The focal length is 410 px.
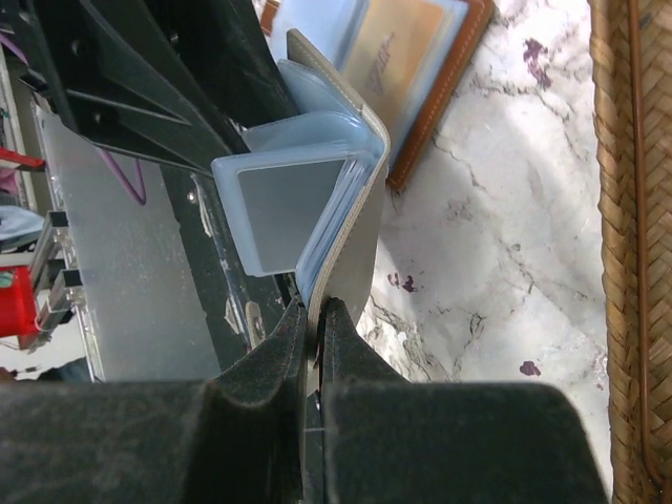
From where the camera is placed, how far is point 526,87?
0.192 metres

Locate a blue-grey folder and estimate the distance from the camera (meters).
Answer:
(362, 200), 0.141 meters

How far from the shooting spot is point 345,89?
0.542ft

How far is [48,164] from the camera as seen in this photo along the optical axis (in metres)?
0.799

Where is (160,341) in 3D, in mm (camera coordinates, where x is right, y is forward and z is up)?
(-221, 504, -107)

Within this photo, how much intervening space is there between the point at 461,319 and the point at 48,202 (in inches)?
86.92

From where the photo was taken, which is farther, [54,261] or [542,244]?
[54,261]

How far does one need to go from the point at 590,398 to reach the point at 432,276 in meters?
0.096

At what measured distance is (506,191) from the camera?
0.665 feet

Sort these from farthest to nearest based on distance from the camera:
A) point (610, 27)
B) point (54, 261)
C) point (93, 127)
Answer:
point (54, 261) > point (93, 127) > point (610, 27)

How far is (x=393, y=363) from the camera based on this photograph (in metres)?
0.262

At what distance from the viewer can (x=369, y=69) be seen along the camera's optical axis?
0.782 feet

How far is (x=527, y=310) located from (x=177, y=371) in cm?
40.9

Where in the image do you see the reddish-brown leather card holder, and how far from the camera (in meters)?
(415, 74), 0.216 meters

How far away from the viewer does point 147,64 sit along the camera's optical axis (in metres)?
0.140

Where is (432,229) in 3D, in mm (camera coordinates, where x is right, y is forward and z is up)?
(52, 233, 15)

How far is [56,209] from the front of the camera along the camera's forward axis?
30.99 inches

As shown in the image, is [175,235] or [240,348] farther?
[175,235]

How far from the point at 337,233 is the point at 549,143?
0.118m
